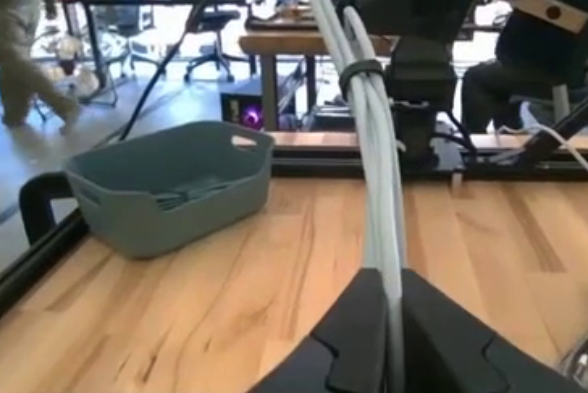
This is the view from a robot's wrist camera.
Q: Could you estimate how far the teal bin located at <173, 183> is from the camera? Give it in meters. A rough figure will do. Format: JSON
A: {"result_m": 0.65}
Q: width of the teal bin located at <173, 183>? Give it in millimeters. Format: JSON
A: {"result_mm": 209}
